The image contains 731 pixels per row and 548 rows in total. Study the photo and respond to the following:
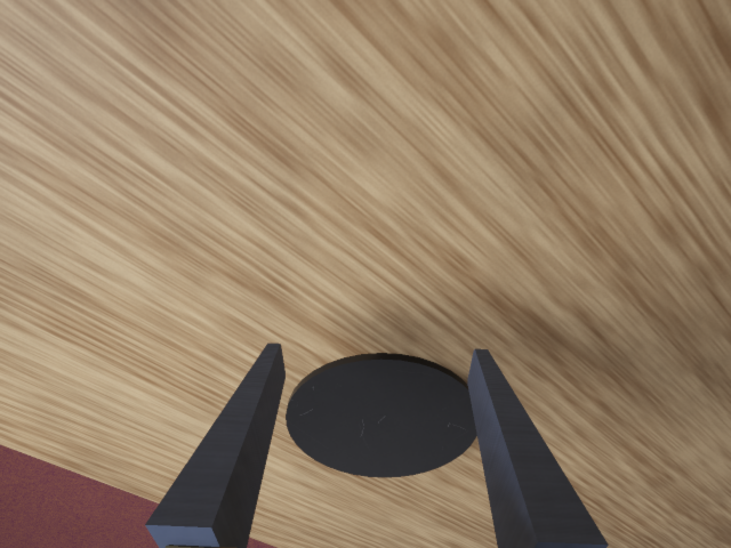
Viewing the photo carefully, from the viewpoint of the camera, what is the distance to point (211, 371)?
193 millimetres

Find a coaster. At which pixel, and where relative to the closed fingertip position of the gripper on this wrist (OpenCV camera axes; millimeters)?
(382,416), offset (4, 39, 52)

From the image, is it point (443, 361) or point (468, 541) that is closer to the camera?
point (443, 361)

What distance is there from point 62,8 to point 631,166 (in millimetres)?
175

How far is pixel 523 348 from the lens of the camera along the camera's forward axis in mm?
179

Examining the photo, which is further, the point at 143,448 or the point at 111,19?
the point at 143,448

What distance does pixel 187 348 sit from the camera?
18.5cm

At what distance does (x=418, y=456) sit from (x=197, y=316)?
0.141 meters

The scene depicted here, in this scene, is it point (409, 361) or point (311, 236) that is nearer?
point (311, 236)

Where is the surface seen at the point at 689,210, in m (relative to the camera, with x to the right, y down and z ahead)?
(0.112, -0.022, 0.139)

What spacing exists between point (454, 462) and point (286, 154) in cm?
19.7

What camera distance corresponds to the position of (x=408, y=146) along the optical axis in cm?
12.9

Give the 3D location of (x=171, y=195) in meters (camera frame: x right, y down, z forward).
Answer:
(-0.068, -0.028, 0.141)

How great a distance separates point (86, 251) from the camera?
155mm

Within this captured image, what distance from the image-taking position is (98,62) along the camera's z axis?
0.117 metres

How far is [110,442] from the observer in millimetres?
231

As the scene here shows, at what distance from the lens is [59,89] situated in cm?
12.2

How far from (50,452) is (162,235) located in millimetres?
187
